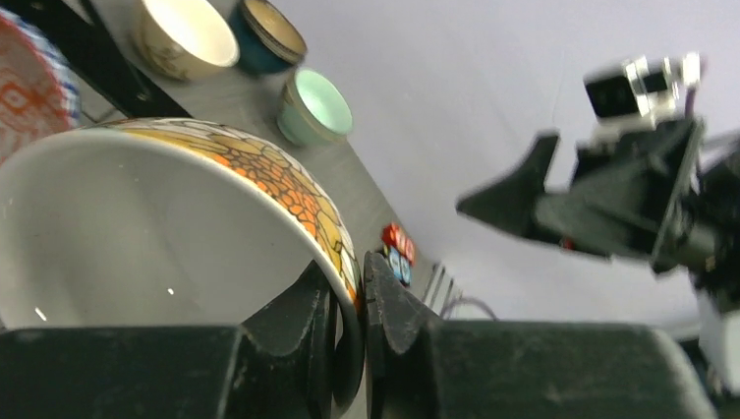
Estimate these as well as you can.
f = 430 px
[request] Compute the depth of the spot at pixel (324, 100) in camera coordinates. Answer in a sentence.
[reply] The camera is 606 millimetres from the spot at pixel (324, 100).
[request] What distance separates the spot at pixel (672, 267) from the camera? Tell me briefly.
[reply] About 355 millimetres.
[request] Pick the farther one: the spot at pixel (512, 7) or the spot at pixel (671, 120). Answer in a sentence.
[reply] The spot at pixel (512, 7) sits farther back.
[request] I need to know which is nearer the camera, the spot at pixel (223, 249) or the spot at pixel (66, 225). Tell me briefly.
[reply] The spot at pixel (66, 225), I think.
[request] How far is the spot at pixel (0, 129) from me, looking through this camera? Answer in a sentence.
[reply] The depth is 268 millimetres.
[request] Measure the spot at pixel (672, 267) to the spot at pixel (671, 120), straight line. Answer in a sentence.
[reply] I'd say 138 millimetres.
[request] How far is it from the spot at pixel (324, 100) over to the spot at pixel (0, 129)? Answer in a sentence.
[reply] I get 396 millimetres.
